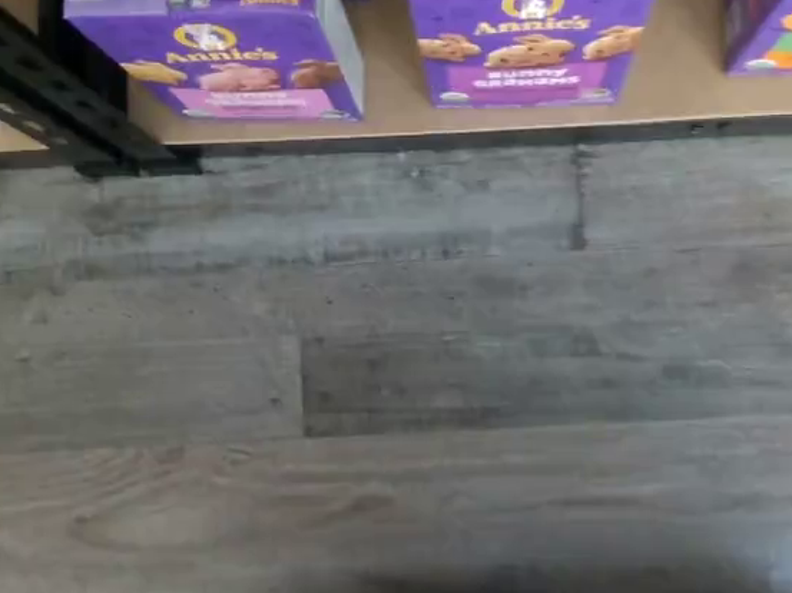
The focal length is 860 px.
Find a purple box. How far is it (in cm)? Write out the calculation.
Pixel: (504, 43)
Opposite edges: (418, 43), (638, 43)
Size in the image = 638 - 418 = 220 px
Actual size ≈ 13.7 cm
Depth = focal length × actual size / size in the image = 860 × 13.7 / 220 = 53.6 cm
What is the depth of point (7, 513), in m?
0.726
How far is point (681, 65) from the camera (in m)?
0.651
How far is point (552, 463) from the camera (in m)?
0.694
